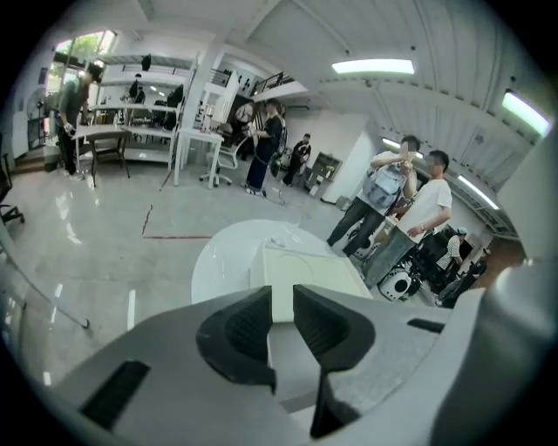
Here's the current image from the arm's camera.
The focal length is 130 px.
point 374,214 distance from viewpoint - 123 centimetres
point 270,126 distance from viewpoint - 175 centimetres
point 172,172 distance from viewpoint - 181 centimetres
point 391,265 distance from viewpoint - 111 centimetres
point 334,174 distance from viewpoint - 352 centimetres
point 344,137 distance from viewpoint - 319 centimetres
